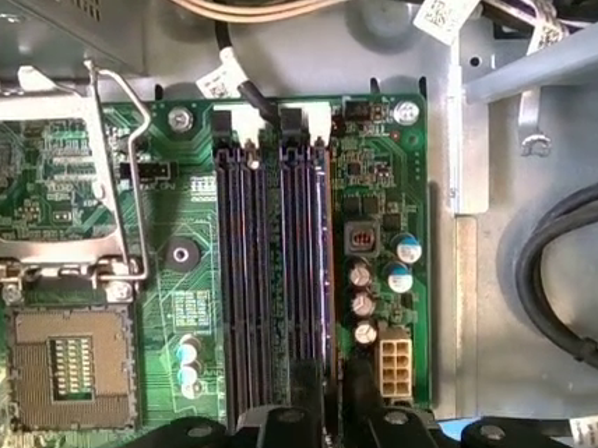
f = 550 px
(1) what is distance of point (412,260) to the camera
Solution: approx. 173 millimeters
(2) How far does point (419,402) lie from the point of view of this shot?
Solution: approx. 189 millimeters
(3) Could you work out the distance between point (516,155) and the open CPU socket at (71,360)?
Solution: approx. 167 millimeters
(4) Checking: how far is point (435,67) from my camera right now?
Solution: approx. 185 millimeters
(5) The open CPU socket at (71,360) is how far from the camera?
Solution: approx. 183 millimeters
